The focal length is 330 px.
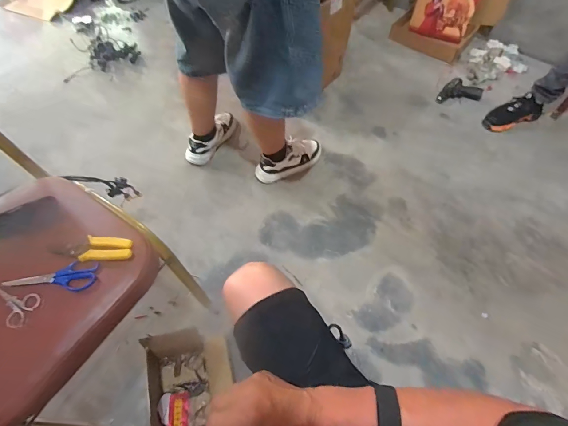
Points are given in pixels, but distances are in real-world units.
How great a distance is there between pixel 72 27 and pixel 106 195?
4.752 ft

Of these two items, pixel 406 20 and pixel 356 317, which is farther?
pixel 406 20

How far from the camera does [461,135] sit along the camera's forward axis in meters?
1.37

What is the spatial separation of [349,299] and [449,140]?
0.81m

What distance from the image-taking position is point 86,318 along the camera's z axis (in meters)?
0.56

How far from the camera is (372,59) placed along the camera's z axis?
5.448 ft

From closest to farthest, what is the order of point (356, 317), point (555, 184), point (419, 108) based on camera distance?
point (356, 317), point (555, 184), point (419, 108)

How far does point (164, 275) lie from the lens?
3.319ft

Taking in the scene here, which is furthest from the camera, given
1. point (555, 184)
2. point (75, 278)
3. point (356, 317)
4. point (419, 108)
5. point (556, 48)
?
point (556, 48)

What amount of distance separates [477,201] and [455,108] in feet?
1.44

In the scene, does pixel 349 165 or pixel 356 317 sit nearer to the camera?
pixel 356 317

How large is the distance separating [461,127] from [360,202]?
1.932 feet

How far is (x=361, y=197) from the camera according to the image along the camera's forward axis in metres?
1.21

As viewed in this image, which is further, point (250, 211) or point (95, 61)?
point (95, 61)

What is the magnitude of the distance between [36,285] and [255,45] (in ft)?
2.13

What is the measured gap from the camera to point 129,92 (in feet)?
4.86

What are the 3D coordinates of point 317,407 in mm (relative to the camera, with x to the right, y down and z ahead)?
(37, 213, 363)

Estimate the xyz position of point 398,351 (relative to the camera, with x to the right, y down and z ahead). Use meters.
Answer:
(0.323, 0.391, 0.934)

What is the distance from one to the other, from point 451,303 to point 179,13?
1.10 m

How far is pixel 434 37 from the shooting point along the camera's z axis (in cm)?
167.2

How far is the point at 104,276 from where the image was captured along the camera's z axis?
1.937ft

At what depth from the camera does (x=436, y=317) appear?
987mm

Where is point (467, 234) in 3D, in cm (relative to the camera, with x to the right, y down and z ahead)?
(65.8, 7.6, 118.4)
